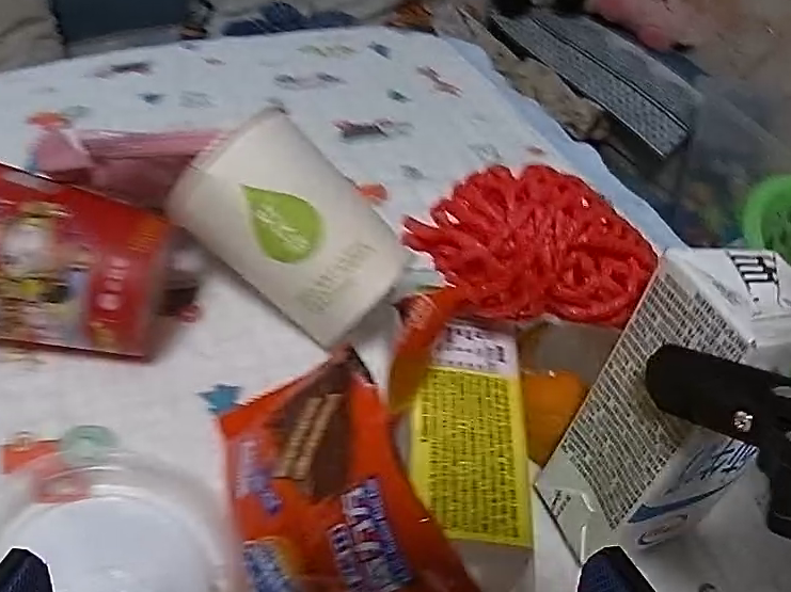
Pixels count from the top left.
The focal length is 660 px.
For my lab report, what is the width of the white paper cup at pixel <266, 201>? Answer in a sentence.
Width-wise, the white paper cup at pixel <266, 201> comes in at 2.2 in.

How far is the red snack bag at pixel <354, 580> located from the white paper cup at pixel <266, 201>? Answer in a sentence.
The vector from the red snack bag at pixel <354, 580> to the white paper cup at pixel <266, 201> has a length of 5.5 in.

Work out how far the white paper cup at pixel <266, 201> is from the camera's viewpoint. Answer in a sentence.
The distance between the camera and the white paper cup at pixel <266, 201> comes out to 9.2 in.

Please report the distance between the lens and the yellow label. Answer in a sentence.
The z-distance from the camera to the yellow label is 7.5 in.

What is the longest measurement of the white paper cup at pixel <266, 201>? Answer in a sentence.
The estimated length of the white paper cup at pixel <266, 201> is 3.3 in.

